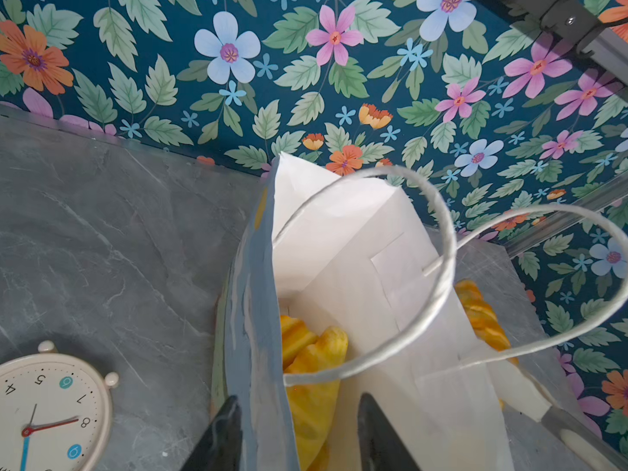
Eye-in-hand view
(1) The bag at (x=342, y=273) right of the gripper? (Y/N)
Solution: Y
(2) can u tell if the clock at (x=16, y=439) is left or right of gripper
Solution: left
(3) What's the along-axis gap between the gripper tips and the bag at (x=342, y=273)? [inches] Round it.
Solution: around 8 in
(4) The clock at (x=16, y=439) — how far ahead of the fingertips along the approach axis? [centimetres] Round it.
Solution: around 9 cm
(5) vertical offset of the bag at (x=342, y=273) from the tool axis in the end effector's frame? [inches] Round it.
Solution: down: 3 in
